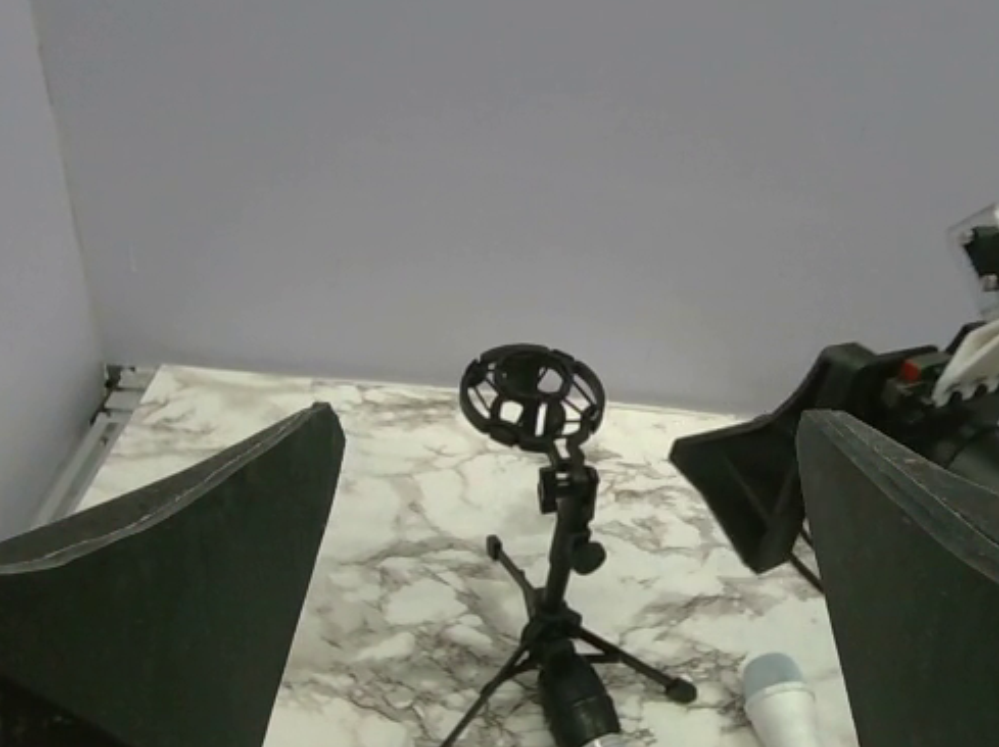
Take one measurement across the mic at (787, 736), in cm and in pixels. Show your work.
Physical span ≈ 3.9 cm
Endpoints: (763, 743), (818, 728)
Span in the image = √((818 - 763)² + (743 - 728)²) = 57 px
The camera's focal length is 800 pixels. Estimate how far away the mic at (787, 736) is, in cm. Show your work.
Depth = focal length × physical span / span in the image = 800 × 3.9 / 57 = 54.7 cm
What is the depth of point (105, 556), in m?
0.081
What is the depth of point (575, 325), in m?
0.785
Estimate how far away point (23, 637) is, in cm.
6.8
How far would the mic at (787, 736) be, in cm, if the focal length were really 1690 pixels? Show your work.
Depth = focal length × physical span / span in the image = 1690 × 3.9 / 57 = 115.6 cm
